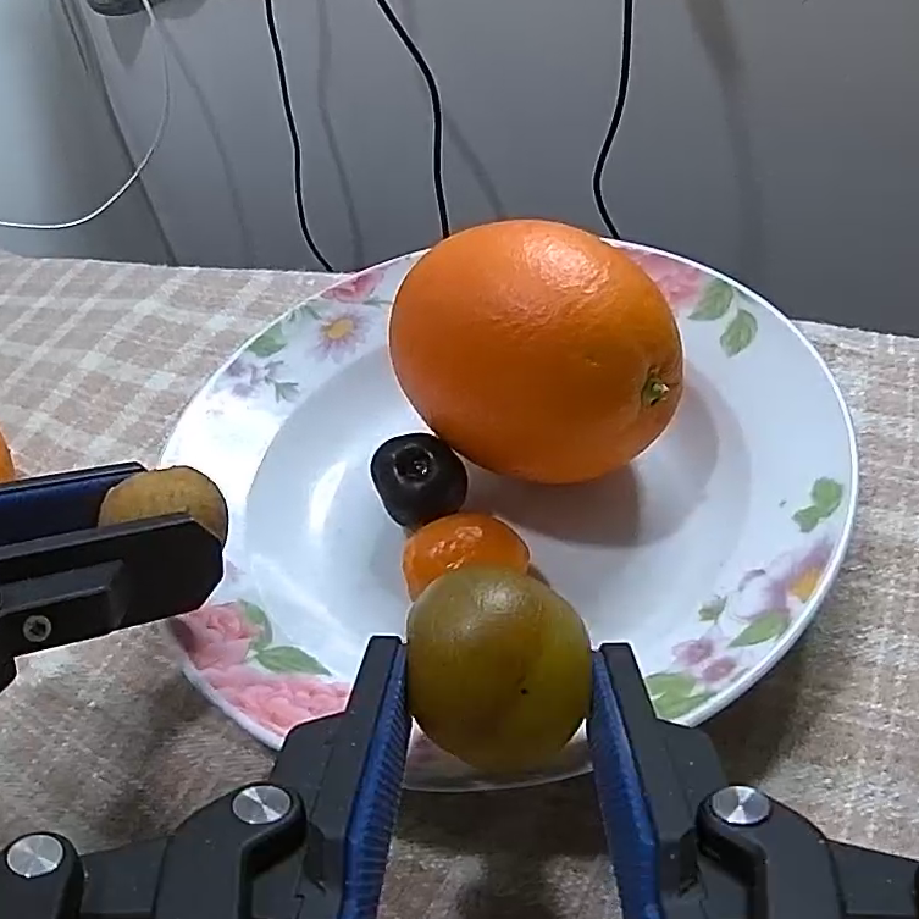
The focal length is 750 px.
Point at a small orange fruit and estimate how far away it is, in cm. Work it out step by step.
Location: (454, 542)
Edges: (401, 564), (517, 535)
Size in pixels = sqrt((517 - 401)^2 + (564 - 535)^2) = 120 px
Real size ≈ 2.7 cm
Distance = focal length * real size / size in pixels = 750 * 2.7 / 120 = 16.9 cm
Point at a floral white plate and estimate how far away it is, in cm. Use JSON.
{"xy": [704, 553], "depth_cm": 17.2}
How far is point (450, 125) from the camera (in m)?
0.437
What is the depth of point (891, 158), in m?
0.336
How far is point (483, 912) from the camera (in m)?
0.134
